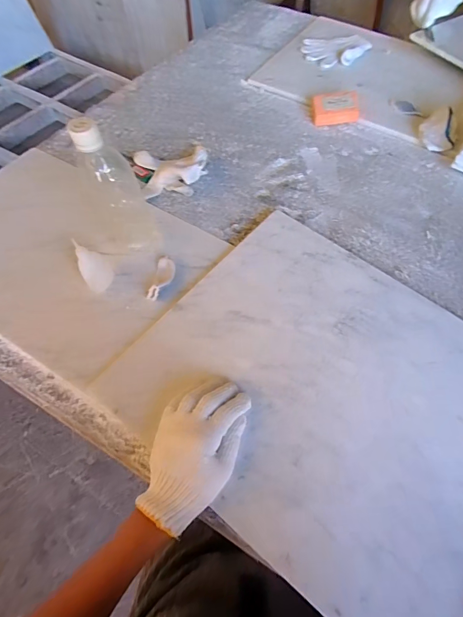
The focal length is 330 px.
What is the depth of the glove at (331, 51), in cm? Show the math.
Opposite edges: (300, 51), (371, 47)
Physical size ~ 18.5 cm
Size in the image = sqrt((371 - 300)**2 + (51 - 47)**2) = 71 px
Distance from the camera = focal length * physical size / size in the image = 330 * 18.5 / 71 = 86.0 cm
